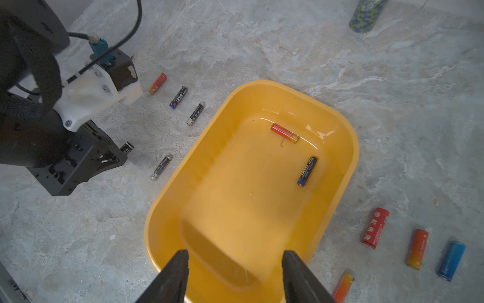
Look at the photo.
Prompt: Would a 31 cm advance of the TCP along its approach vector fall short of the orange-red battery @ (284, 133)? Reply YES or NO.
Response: NO

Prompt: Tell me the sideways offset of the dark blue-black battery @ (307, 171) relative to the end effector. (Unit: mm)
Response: right 101 mm

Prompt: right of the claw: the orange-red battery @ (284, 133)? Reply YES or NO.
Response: YES

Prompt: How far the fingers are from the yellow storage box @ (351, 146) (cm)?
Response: 17.3 cm

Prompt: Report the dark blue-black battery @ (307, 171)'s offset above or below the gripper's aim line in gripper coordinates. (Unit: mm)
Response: down 31 mm

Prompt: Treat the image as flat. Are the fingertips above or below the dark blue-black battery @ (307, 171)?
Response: below

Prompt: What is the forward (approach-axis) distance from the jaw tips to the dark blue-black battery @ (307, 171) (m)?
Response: 0.145 m

